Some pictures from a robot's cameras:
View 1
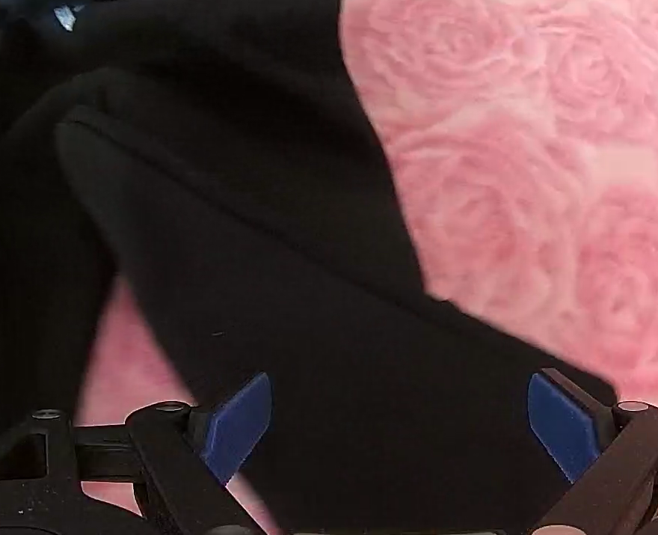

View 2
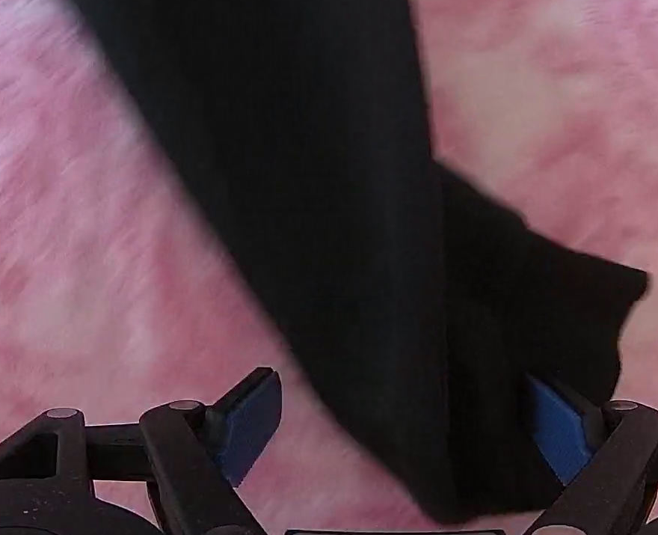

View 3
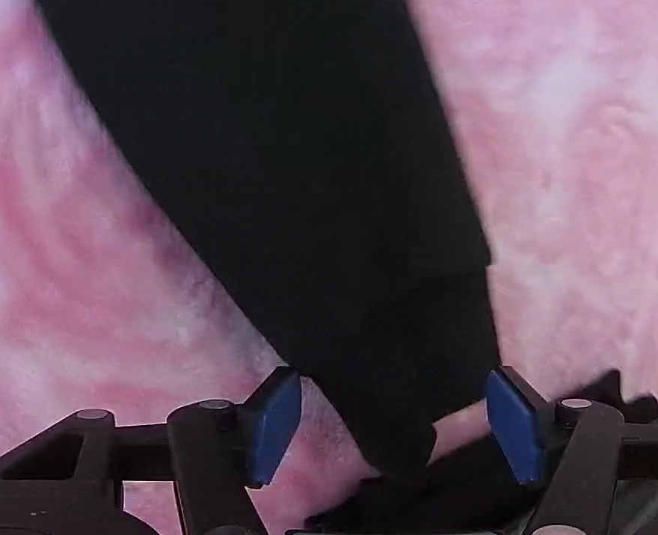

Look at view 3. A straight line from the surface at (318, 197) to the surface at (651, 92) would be 298 mm long.
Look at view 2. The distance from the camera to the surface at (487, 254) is 176 mm.
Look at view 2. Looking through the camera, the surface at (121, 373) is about 169 mm away.
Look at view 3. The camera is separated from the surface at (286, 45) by 150 mm.
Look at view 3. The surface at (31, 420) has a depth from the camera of 145 mm.
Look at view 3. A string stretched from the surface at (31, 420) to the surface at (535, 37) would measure 287 mm.
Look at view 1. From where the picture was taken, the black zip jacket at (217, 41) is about 291 mm away.
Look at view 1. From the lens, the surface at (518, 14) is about 341 mm away.
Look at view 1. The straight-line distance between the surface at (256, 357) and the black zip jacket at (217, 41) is 177 mm.
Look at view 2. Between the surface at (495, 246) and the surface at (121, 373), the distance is 130 mm.
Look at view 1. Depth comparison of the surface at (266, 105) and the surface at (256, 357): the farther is the surface at (266, 105).
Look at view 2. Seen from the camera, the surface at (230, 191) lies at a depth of 156 mm.
